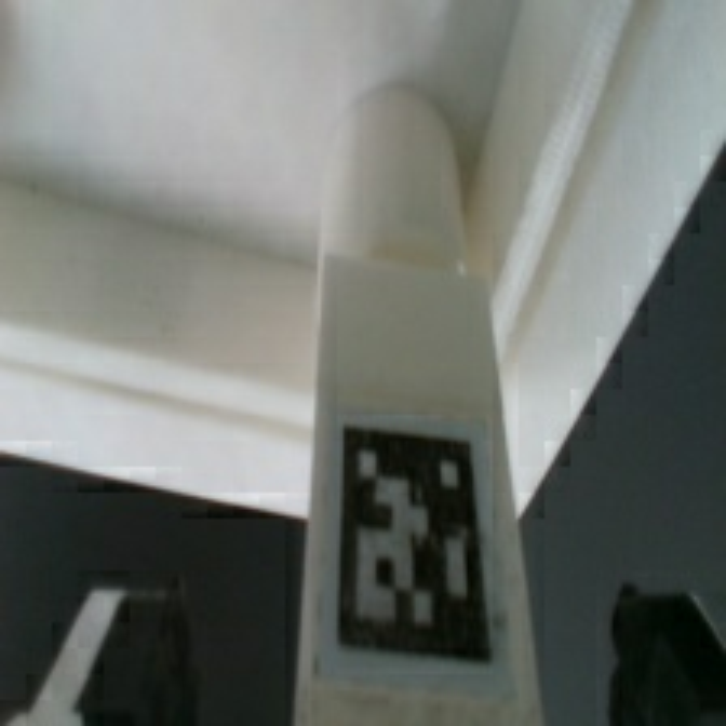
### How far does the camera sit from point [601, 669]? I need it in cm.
27 centimeters.

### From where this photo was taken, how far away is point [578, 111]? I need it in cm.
9 centimeters.

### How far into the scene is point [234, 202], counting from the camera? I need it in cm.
13 centimeters.

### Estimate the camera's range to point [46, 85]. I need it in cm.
11 centimeters.

